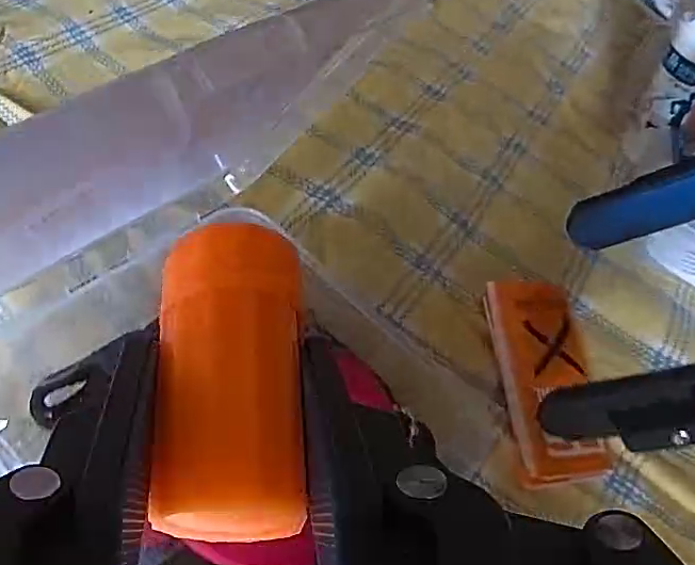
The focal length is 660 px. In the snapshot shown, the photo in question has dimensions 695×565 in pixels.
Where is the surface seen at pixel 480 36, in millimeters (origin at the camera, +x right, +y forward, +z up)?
(73, 325, 126)

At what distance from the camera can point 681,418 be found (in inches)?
5.34

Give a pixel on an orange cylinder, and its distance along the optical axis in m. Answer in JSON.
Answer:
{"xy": [224, 383], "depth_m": 0.107}

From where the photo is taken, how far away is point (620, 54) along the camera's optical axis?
347 millimetres

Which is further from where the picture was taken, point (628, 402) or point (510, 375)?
point (510, 375)

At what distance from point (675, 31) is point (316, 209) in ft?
0.58

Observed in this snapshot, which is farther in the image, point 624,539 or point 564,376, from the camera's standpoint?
point 564,376

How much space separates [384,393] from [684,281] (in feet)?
0.52

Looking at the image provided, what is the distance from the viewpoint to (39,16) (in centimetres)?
26.6

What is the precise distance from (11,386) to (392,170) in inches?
6.36

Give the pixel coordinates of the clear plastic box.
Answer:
(60, 337)

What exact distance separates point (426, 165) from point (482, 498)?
19.3 cm

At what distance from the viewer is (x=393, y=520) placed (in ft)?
0.26

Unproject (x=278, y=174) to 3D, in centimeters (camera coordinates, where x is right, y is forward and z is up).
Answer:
(-2.5, 23.8, 4.0)

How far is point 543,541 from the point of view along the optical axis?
79mm

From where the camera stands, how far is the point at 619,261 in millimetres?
248

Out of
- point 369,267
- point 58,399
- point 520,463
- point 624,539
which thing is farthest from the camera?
point 369,267

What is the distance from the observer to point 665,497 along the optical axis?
18.9 centimetres

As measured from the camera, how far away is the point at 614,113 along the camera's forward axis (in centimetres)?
30.8
